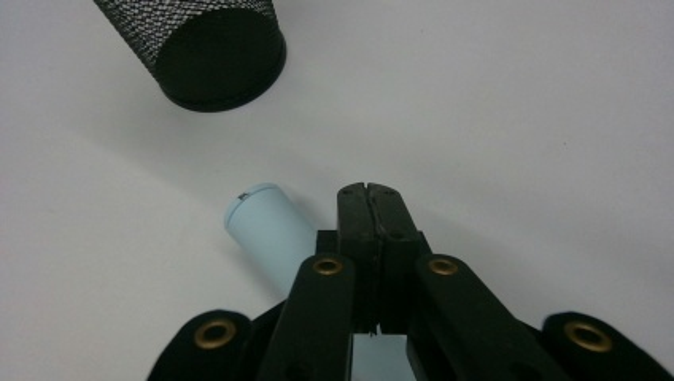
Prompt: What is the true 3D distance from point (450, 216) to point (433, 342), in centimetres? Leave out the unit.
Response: 10.4

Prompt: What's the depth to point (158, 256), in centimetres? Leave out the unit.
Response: 16.6

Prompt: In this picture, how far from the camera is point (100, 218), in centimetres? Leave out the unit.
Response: 17.7

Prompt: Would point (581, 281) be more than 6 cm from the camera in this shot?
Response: yes

